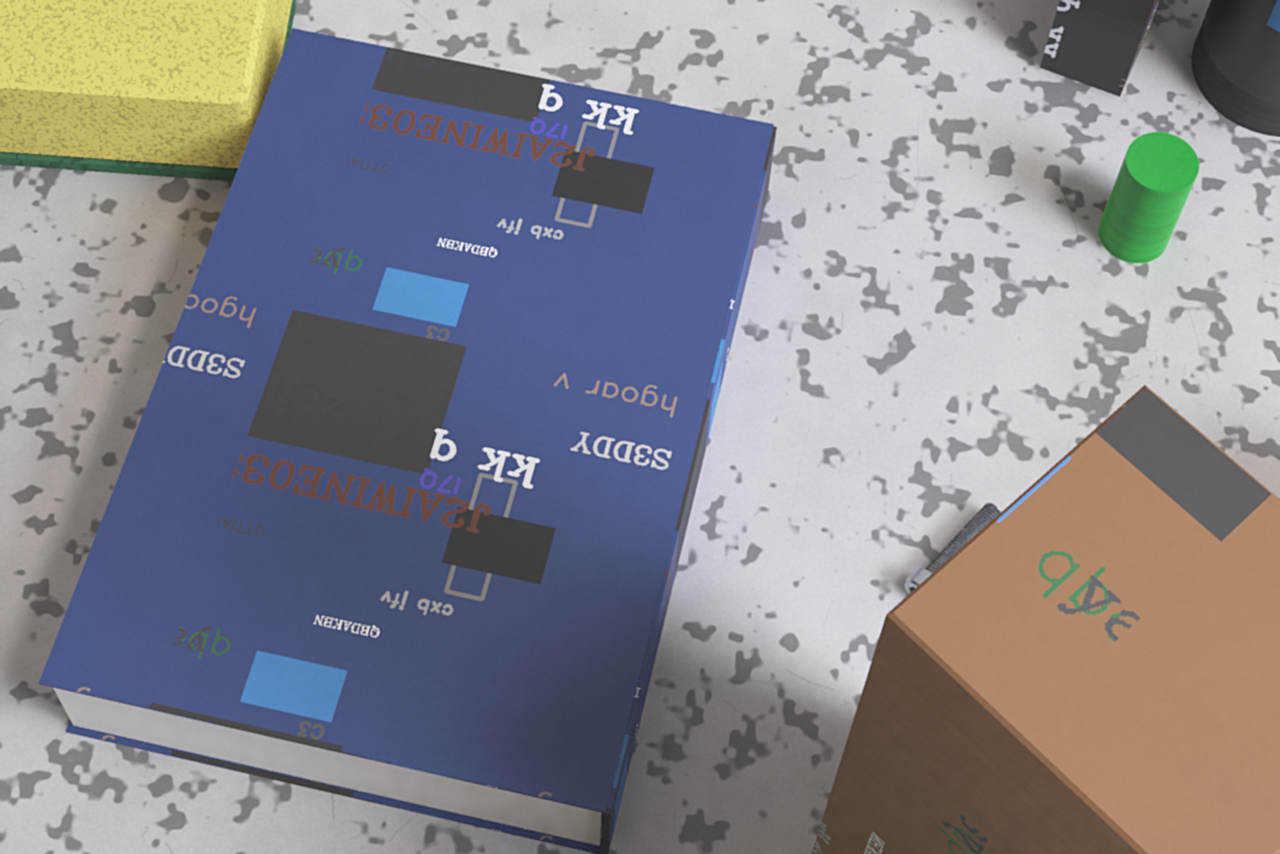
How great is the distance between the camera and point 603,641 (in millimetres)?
543

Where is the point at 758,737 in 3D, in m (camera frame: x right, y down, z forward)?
(0.031, 0.080, 0.567)

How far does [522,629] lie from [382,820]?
0.062 metres

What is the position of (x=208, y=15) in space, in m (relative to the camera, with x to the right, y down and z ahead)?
(-0.123, -0.117, 0.625)

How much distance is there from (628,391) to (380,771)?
0.389ft

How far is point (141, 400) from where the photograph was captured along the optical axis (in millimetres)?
610

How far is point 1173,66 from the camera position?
0.678 meters

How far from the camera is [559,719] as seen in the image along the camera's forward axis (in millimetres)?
533

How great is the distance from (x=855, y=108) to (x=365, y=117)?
0.151 meters

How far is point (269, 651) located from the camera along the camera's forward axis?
539mm

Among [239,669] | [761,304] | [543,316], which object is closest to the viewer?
[239,669]

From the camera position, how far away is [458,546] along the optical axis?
1.819 feet

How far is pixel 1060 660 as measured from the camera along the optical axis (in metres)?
0.367

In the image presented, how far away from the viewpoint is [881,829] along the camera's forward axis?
17.29 inches

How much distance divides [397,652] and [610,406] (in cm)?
8.8

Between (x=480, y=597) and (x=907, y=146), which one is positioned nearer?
(x=480, y=597)

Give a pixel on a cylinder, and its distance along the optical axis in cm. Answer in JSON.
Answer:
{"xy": [1148, 197], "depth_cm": 61.4}

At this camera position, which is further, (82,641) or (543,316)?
(543,316)
